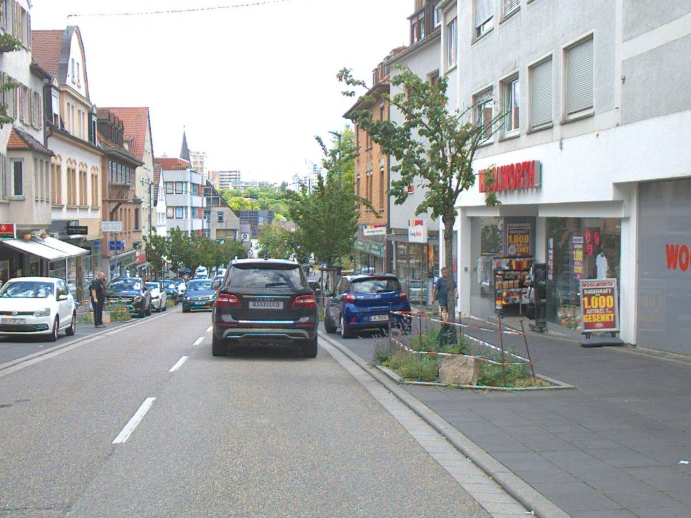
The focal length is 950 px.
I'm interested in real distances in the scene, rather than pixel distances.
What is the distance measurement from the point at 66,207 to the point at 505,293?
2718 centimetres

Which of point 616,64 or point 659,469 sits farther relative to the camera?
point 616,64

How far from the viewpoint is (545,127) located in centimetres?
2137

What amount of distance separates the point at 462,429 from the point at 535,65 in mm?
14583

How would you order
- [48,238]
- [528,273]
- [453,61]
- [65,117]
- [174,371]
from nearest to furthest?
[174,371] < [528,273] < [453,61] < [48,238] < [65,117]

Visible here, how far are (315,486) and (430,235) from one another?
29.3 metres

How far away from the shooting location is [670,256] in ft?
52.9

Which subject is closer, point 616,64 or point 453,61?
point 616,64

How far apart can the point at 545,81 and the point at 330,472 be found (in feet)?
52.7

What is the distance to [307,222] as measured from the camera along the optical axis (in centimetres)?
3484

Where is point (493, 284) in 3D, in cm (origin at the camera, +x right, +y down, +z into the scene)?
(457, 74, 2987)

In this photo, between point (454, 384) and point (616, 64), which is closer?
point (454, 384)

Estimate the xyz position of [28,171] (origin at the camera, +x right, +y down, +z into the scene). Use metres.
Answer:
(-11.74, -3.09, 34.66)

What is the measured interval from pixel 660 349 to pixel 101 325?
18.3 m

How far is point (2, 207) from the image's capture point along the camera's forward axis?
3349 cm

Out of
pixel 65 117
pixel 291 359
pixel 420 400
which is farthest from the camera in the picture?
pixel 65 117

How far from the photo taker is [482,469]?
7.57 m

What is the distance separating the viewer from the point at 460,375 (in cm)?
1269

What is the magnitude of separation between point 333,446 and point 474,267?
71.3ft

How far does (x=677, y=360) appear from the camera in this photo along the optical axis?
14.5 m

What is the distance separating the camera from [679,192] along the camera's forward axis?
51.7ft

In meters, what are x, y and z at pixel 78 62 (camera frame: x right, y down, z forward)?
(-14.16, -9.94, 49.90)

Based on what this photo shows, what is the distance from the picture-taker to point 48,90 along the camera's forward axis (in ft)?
140
